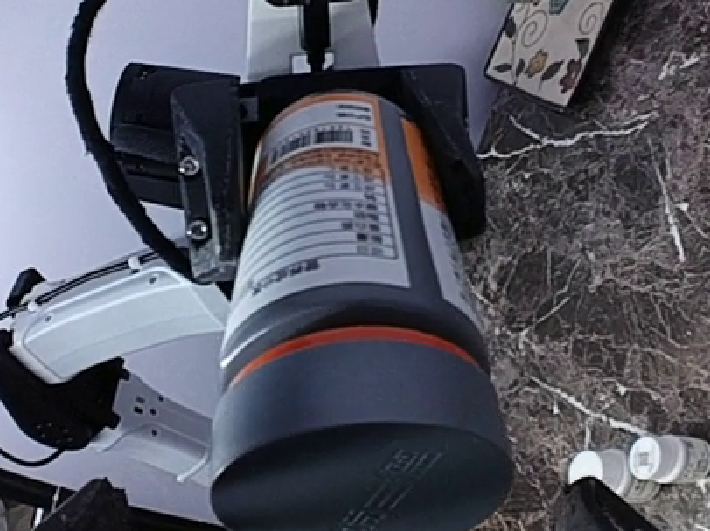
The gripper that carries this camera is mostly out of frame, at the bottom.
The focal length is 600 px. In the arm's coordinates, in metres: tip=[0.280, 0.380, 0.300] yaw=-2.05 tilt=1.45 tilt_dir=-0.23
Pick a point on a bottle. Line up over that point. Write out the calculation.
Bottle: at (668, 460)
Spot straight below the gripper: (342, 516)
Offset right in the picture ~ -0.091 m, after correcting for the viewing angle (in raw pixels, the point is right of the landing spot)
Offset up in the picture ~ 0.084 m
Picture right, in the arm's axes = (cos(yaw), sin(yaw)) = (cos(-2.05), sin(-2.05)) = (-0.461, -0.887)
Picture up, in the arm's axes = (-sin(yaw), cos(yaw)) = (0.887, -0.461)
Move = offset right * picture right + offset up * picture up = -0.091 * (-0.461, -0.887) + 0.084 * (0.887, -0.461) = (0.116, 0.042) m
Goal = tip + move = (0.280, 0.380) + (0.116, 0.042) = (0.396, 0.422) m
Length of the move = sqrt(0.116**2 + 0.042**2) = 0.123 m
Already lined up (within 0.02 m)? 0.123 >= 0.02, so no
